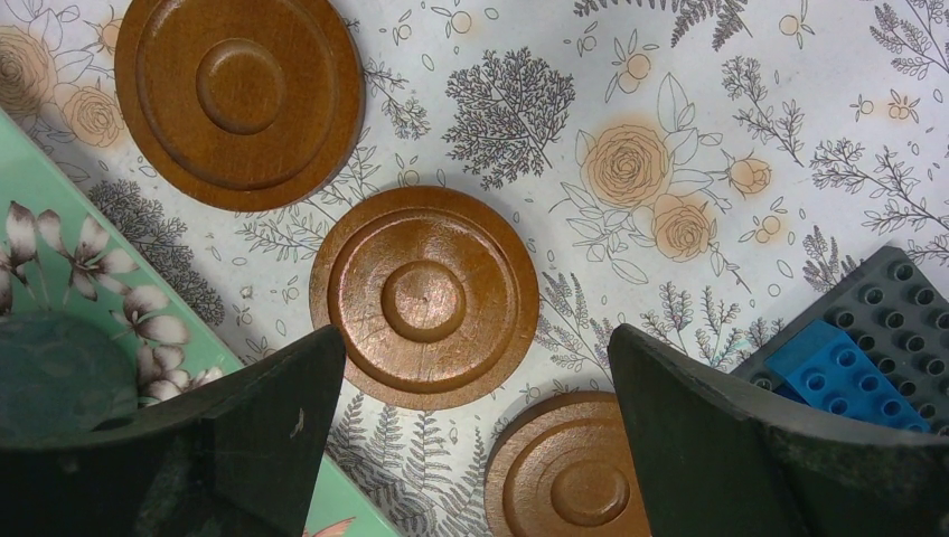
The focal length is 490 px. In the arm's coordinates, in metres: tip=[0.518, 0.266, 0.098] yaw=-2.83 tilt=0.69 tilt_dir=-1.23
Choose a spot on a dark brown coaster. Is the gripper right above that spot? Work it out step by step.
Dark brown coaster: pixel (423, 282)
Where the gripper would land: (482, 281)
Offset right in the image ≈ -0.028 m
Offset up in the image ≈ -0.002 m
Image right, in the arm's axes = (cos(yaw), sin(yaw)) = (cos(-2.83), sin(-2.83)) = (-0.952, -0.307)
Image up, in the arm's axes = (-sin(yaw), cos(yaw)) = (0.307, -0.952)
Move = offset right × image right + offset up × image up = -0.028 × (-0.952, -0.307) + (-0.002) × (0.307, -0.952) = (0.026, 0.010) m
Target = tip + move = (0.518, 0.266) + (0.026, 0.010) = (0.544, 0.276) m
Length of the move = √(0.026² + 0.010²) = 0.028 m
Lined up (within 0.02 m)? 0.028 ≥ 0.02, so no
